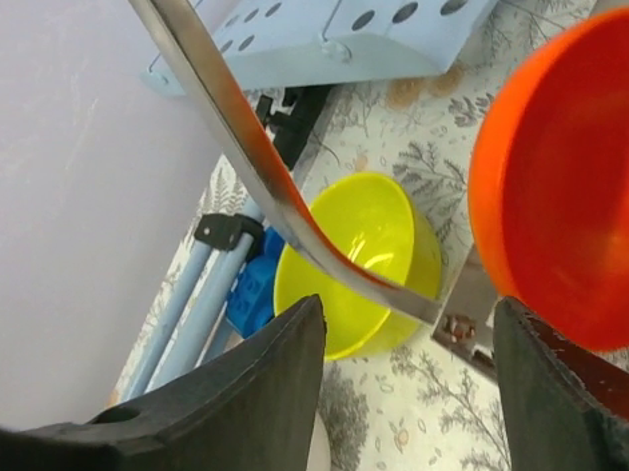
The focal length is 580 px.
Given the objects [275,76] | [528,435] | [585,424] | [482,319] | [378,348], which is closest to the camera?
[585,424]

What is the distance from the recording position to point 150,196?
0.652m

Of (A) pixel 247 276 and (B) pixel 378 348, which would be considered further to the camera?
(A) pixel 247 276

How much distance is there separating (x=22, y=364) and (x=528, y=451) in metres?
0.617

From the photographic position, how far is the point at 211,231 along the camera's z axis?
457 millimetres

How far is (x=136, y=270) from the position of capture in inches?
25.94

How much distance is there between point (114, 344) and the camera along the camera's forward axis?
66.1cm

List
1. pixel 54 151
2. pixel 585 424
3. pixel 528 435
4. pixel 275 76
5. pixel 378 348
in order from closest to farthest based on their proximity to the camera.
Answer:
pixel 585 424 → pixel 528 435 → pixel 378 348 → pixel 275 76 → pixel 54 151

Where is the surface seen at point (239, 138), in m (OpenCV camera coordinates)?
(-0.020, -0.028, 0.169)

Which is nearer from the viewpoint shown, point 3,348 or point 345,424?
point 345,424

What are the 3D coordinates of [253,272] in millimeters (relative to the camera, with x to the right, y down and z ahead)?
(-42, 27, 426)

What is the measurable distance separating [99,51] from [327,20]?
0.270 m

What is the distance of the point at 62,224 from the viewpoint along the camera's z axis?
24.14 inches

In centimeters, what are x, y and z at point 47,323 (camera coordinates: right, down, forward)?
(-26.2, 8.8, 62.4)

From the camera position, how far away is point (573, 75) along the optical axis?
168 millimetres

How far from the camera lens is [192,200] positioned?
67.6 cm

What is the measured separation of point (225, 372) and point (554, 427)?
5.3 cm

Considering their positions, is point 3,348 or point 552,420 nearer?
point 552,420

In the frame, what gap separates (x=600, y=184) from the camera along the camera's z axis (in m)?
0.196

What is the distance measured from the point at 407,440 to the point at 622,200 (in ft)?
0.597

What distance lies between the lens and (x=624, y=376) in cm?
8.6

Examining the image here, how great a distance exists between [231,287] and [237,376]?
1.150 feet

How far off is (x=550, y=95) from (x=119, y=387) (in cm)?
54.9
